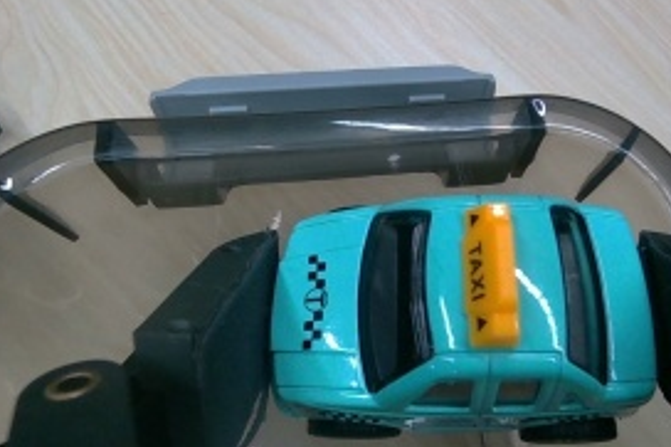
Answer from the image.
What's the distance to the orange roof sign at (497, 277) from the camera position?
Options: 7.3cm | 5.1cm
7.3cm
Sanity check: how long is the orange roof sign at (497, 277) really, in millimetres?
20mm
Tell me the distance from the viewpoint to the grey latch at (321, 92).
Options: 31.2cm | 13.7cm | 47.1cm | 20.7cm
13.7cm
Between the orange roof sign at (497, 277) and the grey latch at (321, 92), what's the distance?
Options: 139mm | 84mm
84mm
